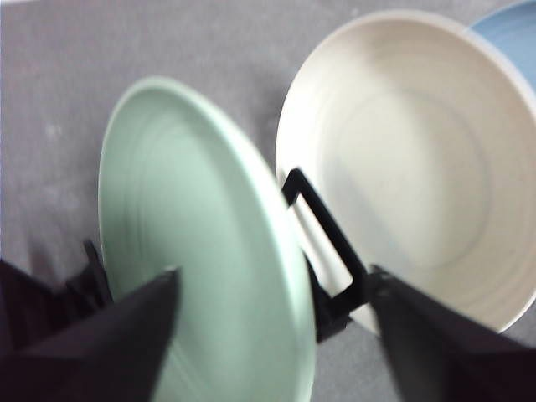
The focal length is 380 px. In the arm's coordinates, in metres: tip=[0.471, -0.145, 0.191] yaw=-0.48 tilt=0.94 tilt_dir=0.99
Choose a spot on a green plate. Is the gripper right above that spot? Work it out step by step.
Green plate: pixel (190, 200)
Going straight down, the gripper lands at: (268, 297)
Offset right in the picture ≈ -0.040 m
Offset up in the picture ≈ 0.066 m
Picture right, in the arm's axes = (cos(yaw), sin(yaw)) = (cos(-0.48), sin(-0.48)) = (0.887, -0.462)
Picture up, in the arm's axes = (-sin(yaw), cos(yaw)) = (0.462, 0.887)
Move = offset right × picture right + offset up × picture up = -0.040 × (0.887, -0.462) + 0.066 × (0.462, 0.887) = (-0.005, 0.077) m
Goal = tip + move = (0.471, -0.145) + (-0.005, 0.077) = (0.466, -0.068) m
Distance to move = √((-0.005)² + 0.077²) = 0.077 m
Lined up (within 0.02 m)? 0.077 ≥ 0.02, so no
